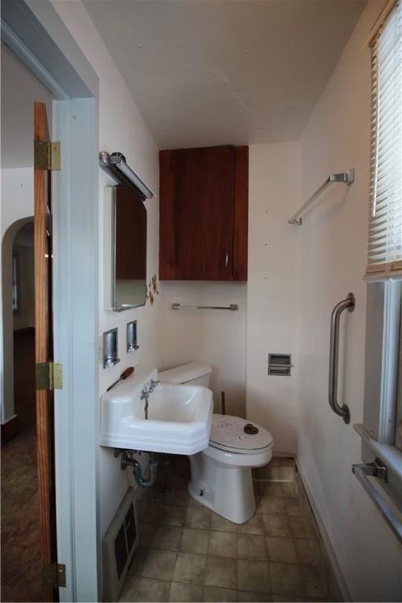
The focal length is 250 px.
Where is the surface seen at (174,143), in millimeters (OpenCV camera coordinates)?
(-190, -1143, 1803)

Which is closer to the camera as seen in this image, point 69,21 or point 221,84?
point 69,21

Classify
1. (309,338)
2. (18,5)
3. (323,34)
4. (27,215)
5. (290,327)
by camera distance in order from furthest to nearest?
1. (27,215)
2. (290,327)
3. (309,338)
4. (323,34)
5. (18,5)

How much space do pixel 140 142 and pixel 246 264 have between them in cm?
104

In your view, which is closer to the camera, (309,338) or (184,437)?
(184,437)

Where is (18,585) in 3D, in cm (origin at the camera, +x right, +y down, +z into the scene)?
(-83, 130, 114)

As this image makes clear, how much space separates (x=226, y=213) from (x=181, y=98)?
0.73 metres

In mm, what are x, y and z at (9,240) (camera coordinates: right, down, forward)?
(-1782, -567, 2326)

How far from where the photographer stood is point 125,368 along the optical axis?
4.28 ft

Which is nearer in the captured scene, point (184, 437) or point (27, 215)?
point (184, 437)

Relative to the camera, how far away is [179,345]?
214 centimetres

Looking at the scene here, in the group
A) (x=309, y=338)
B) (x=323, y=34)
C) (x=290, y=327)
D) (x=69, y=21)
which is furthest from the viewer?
(x=290, y=327)

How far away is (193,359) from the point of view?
2.13m

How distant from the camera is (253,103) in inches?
54.4

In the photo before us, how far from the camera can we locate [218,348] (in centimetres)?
211

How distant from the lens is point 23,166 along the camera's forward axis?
217 centimetres

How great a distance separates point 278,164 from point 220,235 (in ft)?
2.15

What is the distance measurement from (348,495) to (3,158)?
121 inches

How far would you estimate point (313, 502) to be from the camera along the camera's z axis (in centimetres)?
140

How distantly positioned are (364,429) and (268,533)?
3.57 feet

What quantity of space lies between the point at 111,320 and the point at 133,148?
99 cm

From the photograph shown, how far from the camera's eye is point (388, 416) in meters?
0.73

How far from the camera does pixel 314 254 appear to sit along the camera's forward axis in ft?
4.81
